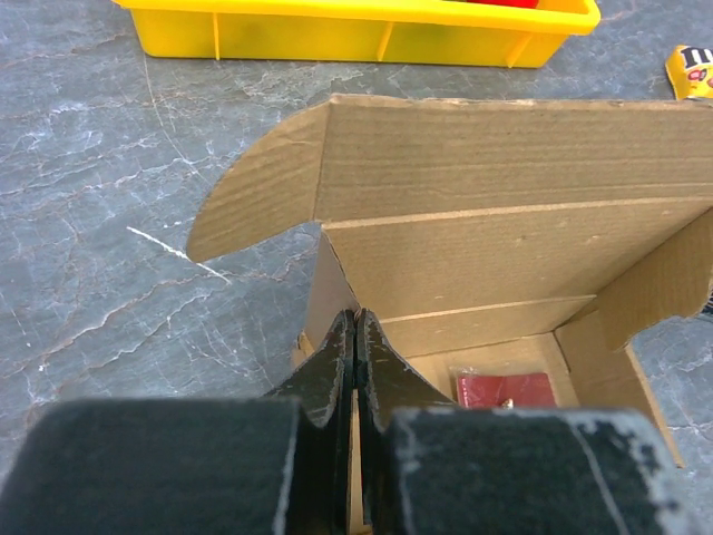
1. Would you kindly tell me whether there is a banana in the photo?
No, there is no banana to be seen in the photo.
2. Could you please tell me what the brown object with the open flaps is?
It is an open cardboard box.
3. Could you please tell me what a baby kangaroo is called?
A baby kangaroo is called a joey.
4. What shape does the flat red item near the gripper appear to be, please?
It looks roughly rectangular.
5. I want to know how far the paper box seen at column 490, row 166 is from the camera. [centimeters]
about 12.8 cm
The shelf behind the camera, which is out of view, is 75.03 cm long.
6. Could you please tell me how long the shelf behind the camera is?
75.03 cm
